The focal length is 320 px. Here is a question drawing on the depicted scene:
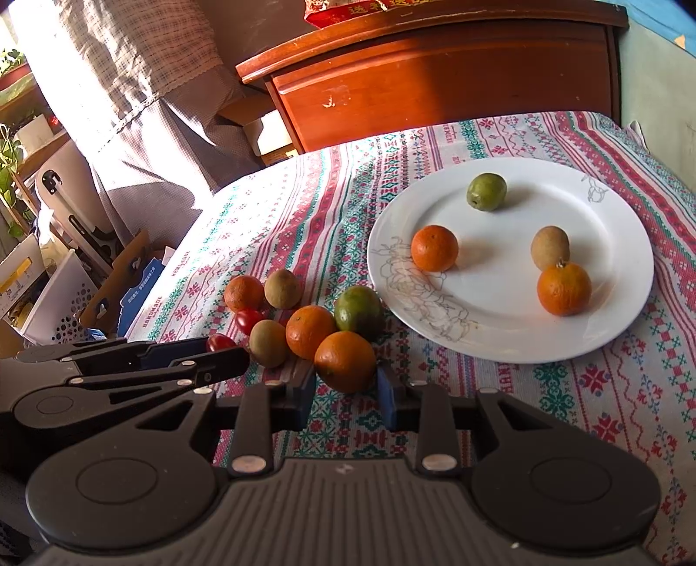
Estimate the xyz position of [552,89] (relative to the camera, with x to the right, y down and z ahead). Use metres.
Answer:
(0.247, -0.242, 0.268)

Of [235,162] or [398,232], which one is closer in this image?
[398,232]

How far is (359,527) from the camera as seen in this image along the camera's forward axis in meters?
0.041

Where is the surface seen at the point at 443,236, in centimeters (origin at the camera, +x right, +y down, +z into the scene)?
(6.0, -3.4, 18.8)

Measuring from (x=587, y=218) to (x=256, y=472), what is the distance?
0.250m

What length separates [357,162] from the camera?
0.359 m

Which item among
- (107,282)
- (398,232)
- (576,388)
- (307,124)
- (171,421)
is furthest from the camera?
(107,282)

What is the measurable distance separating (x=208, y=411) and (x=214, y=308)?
19.7cm

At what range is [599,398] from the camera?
11.6 cm

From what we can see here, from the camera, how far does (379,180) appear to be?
308mm

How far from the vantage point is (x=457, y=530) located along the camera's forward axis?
0.039m

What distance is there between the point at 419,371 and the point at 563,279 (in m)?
0.090

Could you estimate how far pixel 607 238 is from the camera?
0.164 meters

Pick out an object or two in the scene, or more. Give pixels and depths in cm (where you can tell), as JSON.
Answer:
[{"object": "white plate", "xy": [609, 209], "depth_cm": 17.3}, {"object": "white basket", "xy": [56, 301]}, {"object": "checked curtain", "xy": [130, 87], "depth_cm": 39.3}]

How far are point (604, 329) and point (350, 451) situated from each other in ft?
0.471

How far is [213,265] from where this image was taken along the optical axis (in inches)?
12.55

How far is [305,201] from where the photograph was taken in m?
0.340

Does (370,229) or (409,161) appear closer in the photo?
(370,229)
